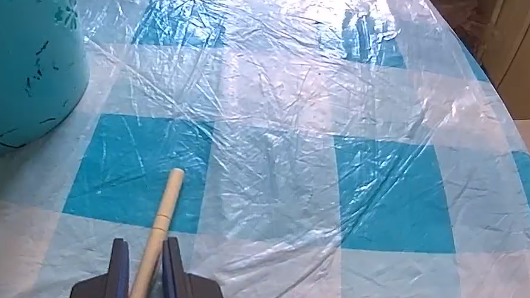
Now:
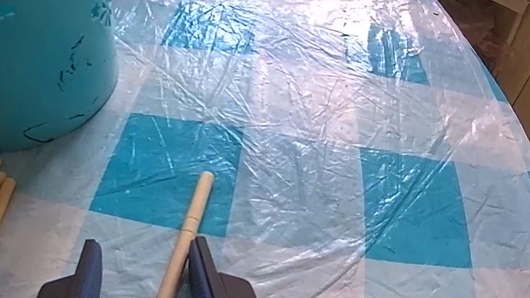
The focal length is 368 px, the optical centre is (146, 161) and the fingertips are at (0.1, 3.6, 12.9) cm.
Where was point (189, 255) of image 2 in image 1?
[161, 253]
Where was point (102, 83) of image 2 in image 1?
[72, 86]
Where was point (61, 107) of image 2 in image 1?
[31, 112]
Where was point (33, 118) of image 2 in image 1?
[4, 125]
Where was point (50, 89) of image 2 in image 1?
[19, 95]
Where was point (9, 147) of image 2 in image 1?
out of view
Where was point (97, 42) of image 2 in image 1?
[63, 46]
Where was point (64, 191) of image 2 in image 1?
[37, 194]
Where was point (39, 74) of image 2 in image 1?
[6, 81]
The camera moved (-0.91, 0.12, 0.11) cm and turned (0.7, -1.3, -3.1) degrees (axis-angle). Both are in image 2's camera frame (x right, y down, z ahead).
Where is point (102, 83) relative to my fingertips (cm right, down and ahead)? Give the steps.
In image 1: (72, 86)
Lens distortion: too large to triangulate
Estimated depth ~ 17.4 cm
Right of the camera = (x - centre x) * depth / focal length = (102 - 146) * 17.4 / 368 = -2.1 cm
Down from the camera = (y - centre y) * depth / focal length = (83 - 161) * 17.4 / 368 = -3.7 cm
Offset = (right, down, depth) - fingertips = (-2.1, -3.7, 17.4) - (0.1, 3.6, 12.9) = (-2.2, -7.3, 4.5) cm
Would closing now pinch that exact spot? no
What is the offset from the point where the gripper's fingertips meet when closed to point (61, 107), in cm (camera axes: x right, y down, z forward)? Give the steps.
In image 1: (31, 112)
Lens distortion: too large to triangulate
Estimated depth ~ 15.9 cm
Right of the camera = (x - centre x) * depth / focal length = (61 - 146) * 15.9 / 368 = -3.7 cm
Down from the camera = (y - centre y) * depth / focal length = (107 - 161) * 15.9 / 368 = -2.3 cm
Offset = (right, down, depth) - fingertips = (-3.7, -2.3, 15.9) - (0.1, 3.6, 12.9) = (-3.8, -5.9, 3.0) cm
Would closing now pinch that exact spot? no
